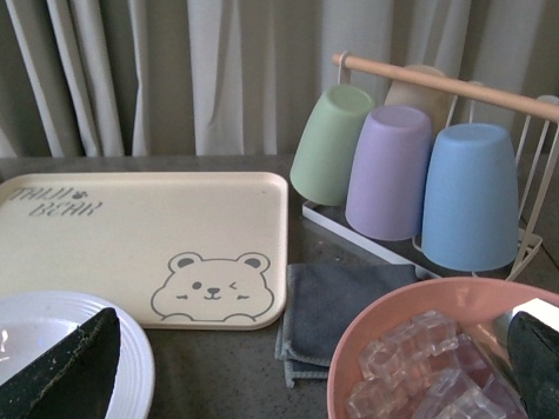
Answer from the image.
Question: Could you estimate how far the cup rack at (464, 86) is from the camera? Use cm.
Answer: about 43.6 cm

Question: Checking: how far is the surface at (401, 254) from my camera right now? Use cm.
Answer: about 47.0 cm

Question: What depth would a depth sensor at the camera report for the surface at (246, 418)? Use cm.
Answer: about 33.3 cm

